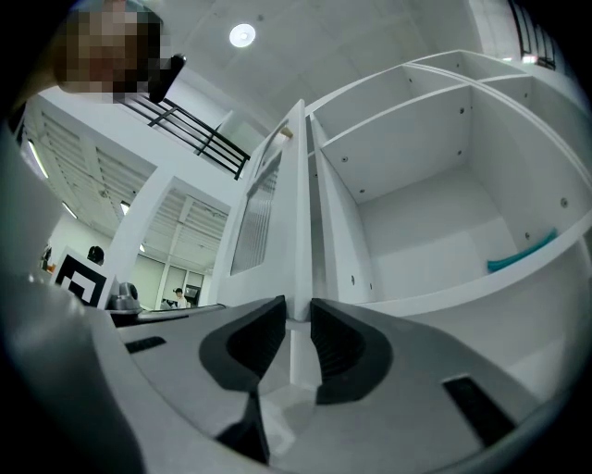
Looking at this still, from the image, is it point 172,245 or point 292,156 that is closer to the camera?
point 292,156

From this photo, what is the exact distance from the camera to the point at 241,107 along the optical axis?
8.637 feet

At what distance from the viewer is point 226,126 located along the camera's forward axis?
10.302 feet

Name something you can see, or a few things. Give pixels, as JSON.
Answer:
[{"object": "cabinet", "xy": [435, 214]}]

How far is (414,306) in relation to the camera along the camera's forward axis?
92 millimetres

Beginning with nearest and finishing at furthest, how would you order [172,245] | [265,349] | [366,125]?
[265,349] → [366,125] → [172,245]

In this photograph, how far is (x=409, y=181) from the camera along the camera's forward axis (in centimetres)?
33.2

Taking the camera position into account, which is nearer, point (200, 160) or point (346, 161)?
point (346, 161)

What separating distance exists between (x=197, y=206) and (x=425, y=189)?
2.740 metres

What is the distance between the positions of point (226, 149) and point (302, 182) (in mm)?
2746

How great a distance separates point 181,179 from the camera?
4.161ft

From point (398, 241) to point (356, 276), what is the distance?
0.660 ft

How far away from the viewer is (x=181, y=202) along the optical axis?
1.822 m

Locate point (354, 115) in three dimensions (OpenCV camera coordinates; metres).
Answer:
(0.221, -0.459, 0.426)

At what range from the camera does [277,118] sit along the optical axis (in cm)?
361.9

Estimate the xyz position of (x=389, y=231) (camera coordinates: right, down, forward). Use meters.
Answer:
(0.251, -0.003, 0.341)

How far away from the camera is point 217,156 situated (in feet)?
6.755

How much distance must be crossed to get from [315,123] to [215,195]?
5.297ft
